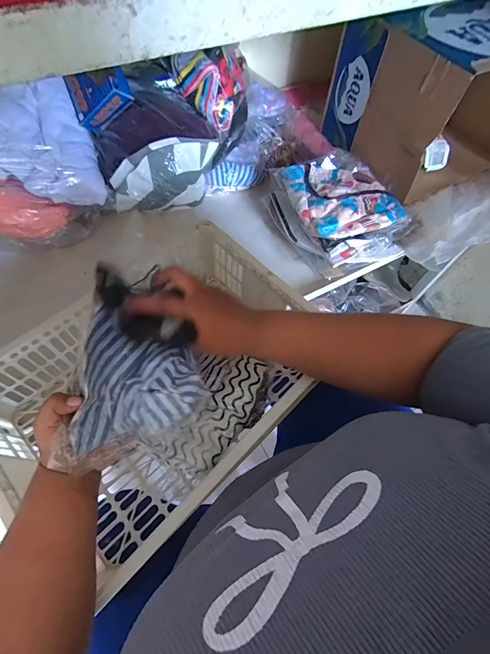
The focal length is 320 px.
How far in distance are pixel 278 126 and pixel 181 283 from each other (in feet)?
2.293

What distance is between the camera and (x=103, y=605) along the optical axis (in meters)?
0.295

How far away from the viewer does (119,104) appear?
24.14 inches

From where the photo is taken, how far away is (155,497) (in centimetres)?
45.5

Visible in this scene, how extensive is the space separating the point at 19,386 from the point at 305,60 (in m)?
1.092

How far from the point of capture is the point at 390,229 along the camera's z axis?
2.153ft

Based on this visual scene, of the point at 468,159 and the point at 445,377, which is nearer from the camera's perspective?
the point at 445,377

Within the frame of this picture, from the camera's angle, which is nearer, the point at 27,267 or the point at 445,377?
the point at 445,377

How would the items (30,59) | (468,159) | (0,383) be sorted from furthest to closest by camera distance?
(468,159) > (0,383) > (30,59)

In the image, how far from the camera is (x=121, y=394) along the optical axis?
0.353 metres

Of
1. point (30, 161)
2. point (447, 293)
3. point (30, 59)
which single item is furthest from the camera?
point (447, 293)

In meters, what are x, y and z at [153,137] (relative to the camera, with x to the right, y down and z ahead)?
(-0.180, -0.372, 0.630)

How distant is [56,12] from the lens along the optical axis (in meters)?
0.161

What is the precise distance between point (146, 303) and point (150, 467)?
26.4 centimetres

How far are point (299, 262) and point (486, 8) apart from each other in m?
0.614

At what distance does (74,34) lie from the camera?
170mm

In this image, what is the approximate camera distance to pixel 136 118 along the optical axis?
0.620 metres

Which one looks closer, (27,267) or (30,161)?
(30,161)

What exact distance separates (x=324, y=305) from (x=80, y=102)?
84.1 centimetres

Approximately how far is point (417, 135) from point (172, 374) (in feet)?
2.182

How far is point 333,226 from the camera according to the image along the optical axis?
627 mm

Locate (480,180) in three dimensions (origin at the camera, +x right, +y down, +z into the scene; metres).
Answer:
(0.564, -0.351, 0.769)

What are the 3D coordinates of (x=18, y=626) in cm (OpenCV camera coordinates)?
(-17.1, 22.5, 24.2)
